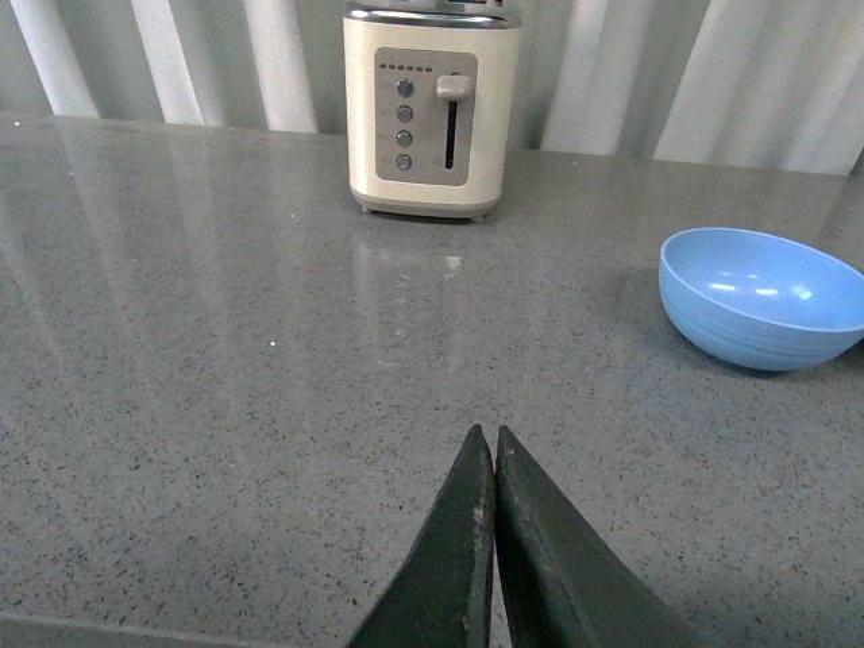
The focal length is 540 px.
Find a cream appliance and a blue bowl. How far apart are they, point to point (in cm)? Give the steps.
Cream appliance: at (429, 64), depth ≈ 43.5 cm
Blue bowl: at (760, 300), depth ≈ 40.3 cm
Difference in the image plane ≈ 31.6 cm
Depth difference = 43.5 − 40.3 = 3.2 cm
Straight-line distance = √(difference in the image plane² + depth difference²) = √(31.6² + 3.2²) = 31.8 cm
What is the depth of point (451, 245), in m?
0.50
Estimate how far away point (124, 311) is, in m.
0.39
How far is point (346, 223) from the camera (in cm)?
53.0
